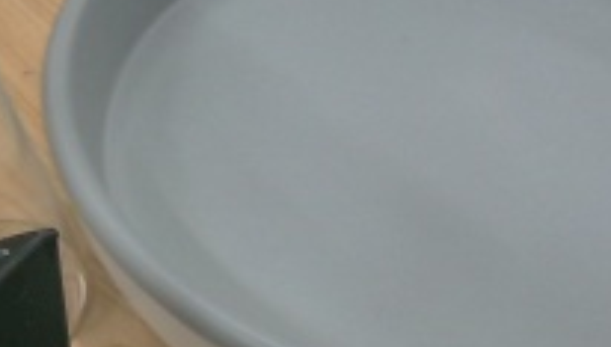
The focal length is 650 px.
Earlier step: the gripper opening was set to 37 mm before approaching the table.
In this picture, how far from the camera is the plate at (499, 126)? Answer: 20.1 cm
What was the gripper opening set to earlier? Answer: 37 mm
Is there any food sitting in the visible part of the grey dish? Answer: No, it looks empty.
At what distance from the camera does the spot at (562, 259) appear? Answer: 16.9 cm
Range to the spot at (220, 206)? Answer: 18.0 cm
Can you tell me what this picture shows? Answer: It is a close-up view from above of a large, smooth grey dish with a raised rim on a light wooden surface, with a clear object and a dark gripper part at the left edge.
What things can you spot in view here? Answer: A round-edged grey dish, a wooden surface, a clear glass-like object and a dark gripper part.
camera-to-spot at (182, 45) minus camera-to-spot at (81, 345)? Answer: 6.2 cm
